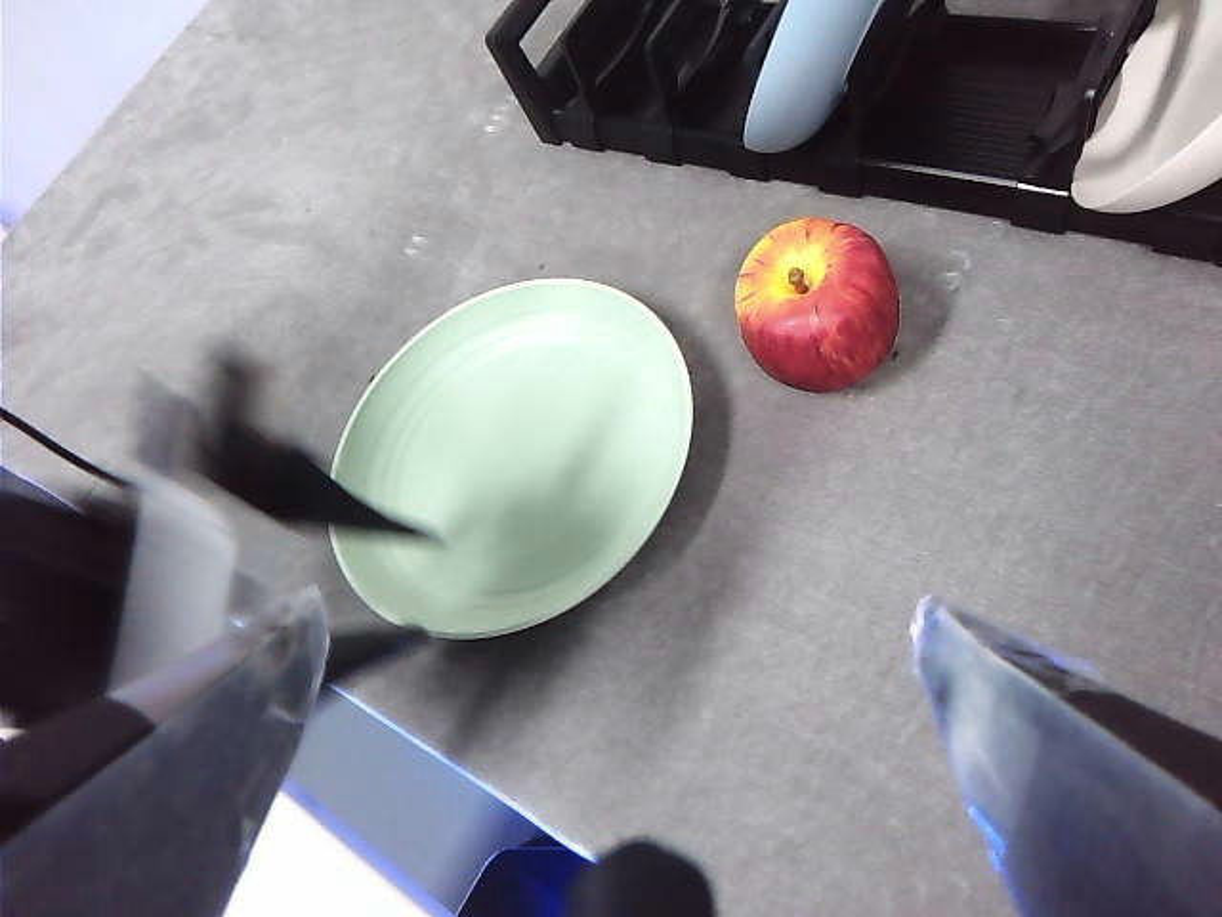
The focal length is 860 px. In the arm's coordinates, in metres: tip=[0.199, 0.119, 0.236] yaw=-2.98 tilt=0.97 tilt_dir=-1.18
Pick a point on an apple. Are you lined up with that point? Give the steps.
Apple: pixel (820, 304)
Spot straight below the gripper: (814, 842)
Gap right in the image ≈ 0.033 m
Gap up in the image ≈ 0.190 m
Image right, in the arm's axes = (cos(yaw), sin(yaw)) = (cos(-2.98), sin(-2.98)) = (-0.987, -0.161)
Image up, in the arm's axes = (-sin(yaw), cos(yaw)) = (0.161, -0.987)
Move = gap right * image right + gap up * image up = 0.033 * (-0.987, -0.161) + 0.190 * (0.161, -0.987) = (-0.002, -0.193) m
New position = tip + move = (0.199, 0.119) + (-0.002, -0.193) = (0.197, -0.074) m
Length of the move = sqrt((-0.002)^2 + (-0.193)^2) = 0.193 m
Lined up (within 0.02 m)? 0.193 >= 0.02, so no
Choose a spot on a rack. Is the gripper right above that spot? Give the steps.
Rack: pixel (955, 134)
Spot straight below the gripper: (814, 842)
Gap right in the image ≈ 0.110 m
Gap up in the image ≈ 0.322 m
Image right, in the arm's axes = (cos(yaw), sin(yaw)) = (cos(-2.98), sin(-2.98)) = (-0.987, -0.161)
Image up, in the arm's axes = (-sin(yaw), cos(yaw)) = (0.161, -0.987)
Move = gap right * image right + gap up * image up = 0.110 * (-0.987, -0.161) + 0.322 * (0.161, -0.987) = (-0.057, -0.336) m
New position = tip + move = (0.199, 0.119) + (-0.057, -0.336) = (0.142, -0.217) m
Length of the move = sqrt((-0.057)^2 + (-0.336)^2) = 0.341 m
Lined up (within 0.02 m)? 0.341 >= 0.02, so no
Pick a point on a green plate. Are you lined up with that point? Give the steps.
Green plate: pixel (526, 449)
Spot straight below the gripper: (814, 842)
Gap right in the image ≈ -0.127 m
Gap up in the image ≈ 0.194 m
Image right, in the arm's axes = (cos(yaw), sin(yaw)) = (cos(-2.98), sin(-2.98)) = (-0.987, -0.161)
Image up, in the arm's axes = (-sin(yaw), cos(yaw)) = (0.161, -0.987)
Move = gap right * image right + gap up * image up = -0.127 * (-0.987, -0.161) + 0.194 * (0.161, -0.987) = (0.157, -0.171) m
New position = tip + move = (0.199, 0.119) + (0.157, -0.171) = (0.356, -0.052) m
Length of the move = sqrt(0.157^2 + (-0.171)^2) = 0.232 m
Lined up (within 0.02 m)? 0.232 >= 0.02, so no
